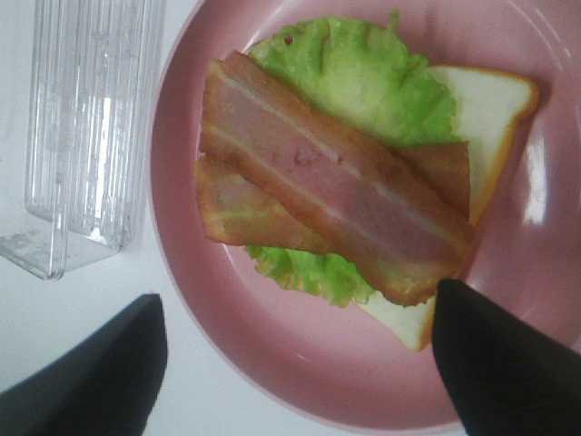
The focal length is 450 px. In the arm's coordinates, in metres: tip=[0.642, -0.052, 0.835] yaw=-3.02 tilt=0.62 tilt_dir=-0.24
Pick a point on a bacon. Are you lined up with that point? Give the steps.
Bacon: at (331, 174)
Going straight down, the gripper lands at: (369, 268)
Gap right in the picture ≈ -0.020 m
Gap up in the picture ≈ 0.033 m
Picture right, in the arm's axes = (cos(yaw), sin(yaw)) = (cos(-3.02), sin(-3.02)) = (-0.993, -0.121)
Picture up, in the arm's axes = (-sin(yaw), cos(yaw)) = (0.121, -0.993)
Move = gap right * picture right + gap up * picture up = -0.020 * (-0.993, -0.121) + 0.033 * (0.121, -0.993) = (0.024, -0.030) m
Target = tip + move = (0.642, -0.052) + (0.024, -0.030) = (0.666, -0.082) m
Distance to move = sqrt(0.024^2 + (-0.030)^2) = 0.038 m
Lined up (within 0.02 m)? 0.038 >= 0.02, so no
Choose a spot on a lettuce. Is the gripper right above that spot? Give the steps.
Lettuce: at (351, 67)
Going straight down, the gripper lands at: (369, 268)
Gap right in the picture ≈ -0.017 m
Gap up in the picture ≈ 0.074 m
Picture right, in the arm's axes = (cos(yaw), sin(yaw)) = (cos(-3.02), sin(-3.02)) = (-0.993, -0.121)
Picture up, in the arm's axes = (-sin(yaw), cos(yaw)) = (0.121, -0.993)
Move = gap right * picture right + gap up * picture up = -0.017 * (-0.993, -0.121) + 0.074 * (0.121, -0.993) = (0.026, -0.071) m
Target = tip + move = (0.642, -0.052) + (0.026, -0.071) = (0.668, -0.123) m
Distance to move = sqrt(0.026^2 + (-0.071)^2) = 0.076 m
Lined up (within 0.02 m)? 0.076 >= 0.02, so no
